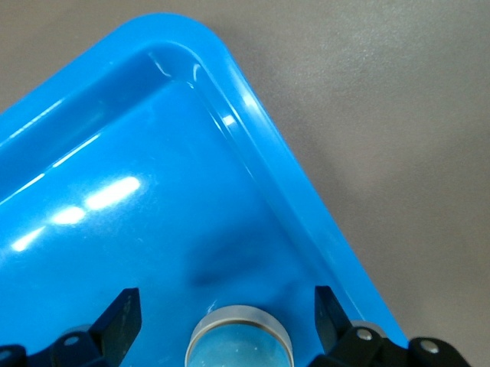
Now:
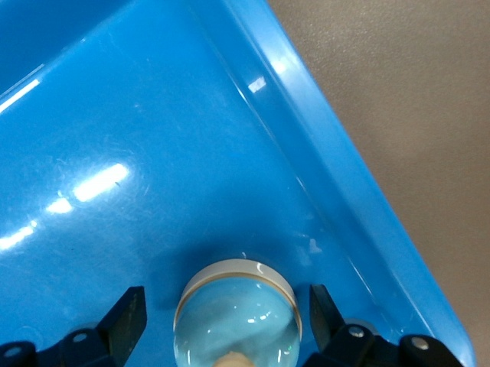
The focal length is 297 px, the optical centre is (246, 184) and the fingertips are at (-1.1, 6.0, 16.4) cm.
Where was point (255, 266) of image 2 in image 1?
[253, 313]
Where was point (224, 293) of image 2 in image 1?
[229, 338]
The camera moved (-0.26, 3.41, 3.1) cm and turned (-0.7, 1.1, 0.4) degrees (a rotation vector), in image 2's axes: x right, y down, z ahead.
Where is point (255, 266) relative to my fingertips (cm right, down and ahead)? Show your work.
In image 1: (253, 313)
Lens distortion: small
Corrected for the turn = (253, 313) rotated by (0.7, -1.1, -0.4) degrees = (248, 309)
Shift in y = 309 - 266 = 43 px
Pixels from centre = 309 - 184 = 125 px
Depth = (focal length * move down - pixels from centre * move ahead) / shift = (297 * 3.41 - 125 * 3.1) / 43 = (1012.77 - 387.5) / 43 = 625.27 / 43 = 14.5 cm
Right of the camera = (x - centre x) * depth / focal length = (255 - 246) * 14.5 / 297 = 0.4 cm
Down from the camera = (y - centre y) * depth / focal length = (266 - 184) * 14.5 / 297 = 4.0 cm
Offset = (right, down, depth) - fingertips = (0.4, 4.0, 14.5) - (-1.1, 6.0, 16.4) = (1.5, -2.0, -1.9) cm
Would the fingertips close on that exact spot? no
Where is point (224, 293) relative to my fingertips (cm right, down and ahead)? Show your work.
In image 1: (229, 338)
Lens distortion: small
Corrected for the turn = (229, 338) rotated by (0.7, -1.1, -0.4) degrees = (224, 334)
Shift in y = 334 - 293 = 41 px
Pixels from centre = 334 - 184 = 150 px
Depth = (focal length * move down - pixels from centre * move ahead) / shift = (297 * 3.41 - 150 * 3.1) / 41 = (1012.77 - 465) / 41 = 547.77 / 41 = 13.4 cm
Right of the camera = (x - centre x) * depth / focal length = (224 - 246) * 13.4 / 297 = -1.0 cm
Down from the camera = (y - centre y) * depth / focal length = (293 - 184) * 13.4 / 297 = 4.9 cm
Offset = (right, down, depth) - fingertips = (-1.0, 4.9, 13.4) - (-1.1, 6.0, 16.4) = (0.1, -1.1, -3.0) cm
Would the fingertips close on that exact spot? maybe
